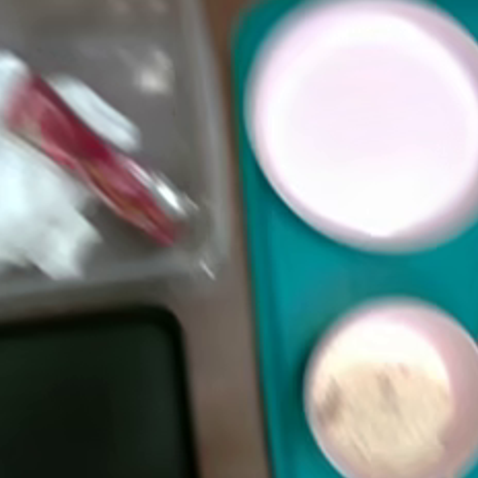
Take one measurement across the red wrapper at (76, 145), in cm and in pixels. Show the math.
Physical size ≈ 13.1 cm
Edges: (12, 93), (179, 230)
Size in the image = √((179 - 12)² + (230 - 93)²) = 216 px
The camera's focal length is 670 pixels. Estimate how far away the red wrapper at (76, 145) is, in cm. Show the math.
Distance from the camera = focal length × physical size / size in the image = 670 × 13.1 / 216 = 40.6 cm
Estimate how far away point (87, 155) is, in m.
0.416
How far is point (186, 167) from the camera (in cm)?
46.0
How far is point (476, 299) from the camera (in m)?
0.485
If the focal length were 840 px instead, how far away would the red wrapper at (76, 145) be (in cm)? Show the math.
Distance from the camera = focal length × physical size / size in the image = 840 × 13.1 / 216 = 50.9 cm
